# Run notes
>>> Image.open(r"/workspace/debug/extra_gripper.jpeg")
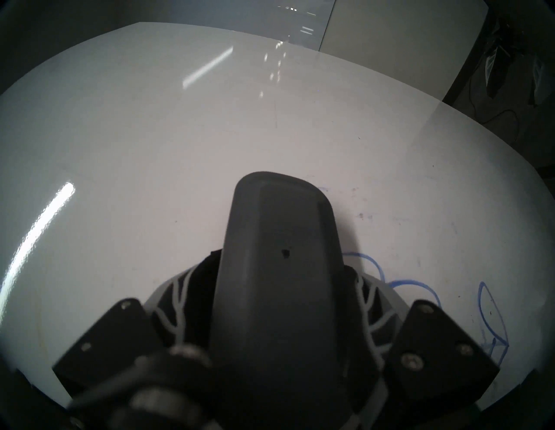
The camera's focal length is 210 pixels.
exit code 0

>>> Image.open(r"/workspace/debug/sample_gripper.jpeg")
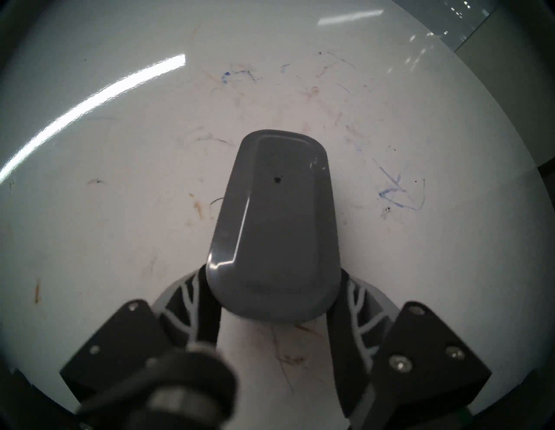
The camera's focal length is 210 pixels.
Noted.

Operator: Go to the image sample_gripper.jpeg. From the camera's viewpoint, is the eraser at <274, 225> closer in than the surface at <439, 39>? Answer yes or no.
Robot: yes
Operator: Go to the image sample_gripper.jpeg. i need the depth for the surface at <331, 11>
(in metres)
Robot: About 0.303 meters.
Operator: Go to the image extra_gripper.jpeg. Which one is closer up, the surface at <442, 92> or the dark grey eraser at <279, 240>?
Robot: The dark grey eraser at <279, 240>.
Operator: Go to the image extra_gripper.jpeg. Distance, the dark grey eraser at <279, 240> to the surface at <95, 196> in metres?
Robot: Looks like 0.119 meters.
